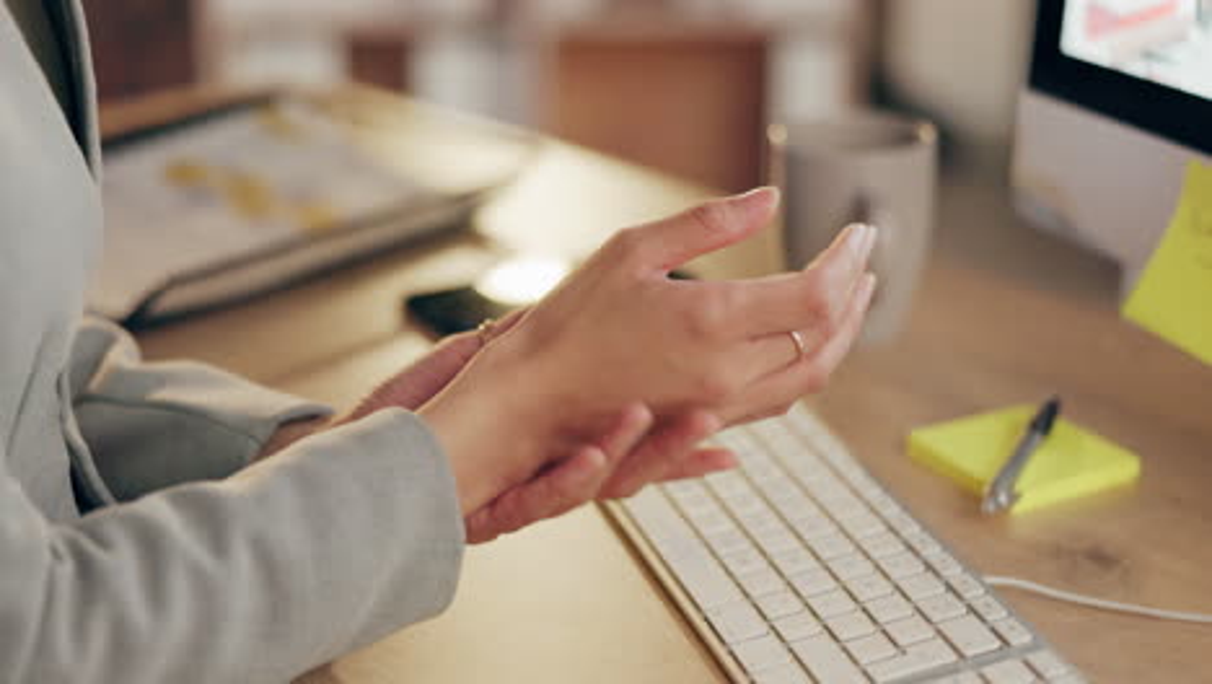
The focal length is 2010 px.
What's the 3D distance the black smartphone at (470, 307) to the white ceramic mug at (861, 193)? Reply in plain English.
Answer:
Going straight from the black smartphone at (470, 307) to the white ceramic mug at (861, 193) covers 21.1 cm.
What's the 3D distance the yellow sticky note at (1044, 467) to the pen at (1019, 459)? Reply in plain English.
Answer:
Going straight from the yellow sticky note at (1044, 467) to the pen at (1019, 459) covers 1.2 cm.
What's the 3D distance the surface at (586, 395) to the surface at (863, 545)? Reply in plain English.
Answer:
Going straight from the surface at (586, 395) to the surface at (863, 545) covers 13.7 cm.
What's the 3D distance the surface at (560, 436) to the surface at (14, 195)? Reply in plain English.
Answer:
Going straight from the surface at (560, 436) to the surface at (14, 195) covers 22.4 cm.
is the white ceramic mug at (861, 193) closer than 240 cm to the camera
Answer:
yes
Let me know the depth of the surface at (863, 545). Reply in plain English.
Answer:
Relative to the camera, the surface at (863, 545) sits at a depth of 81.8 cm.
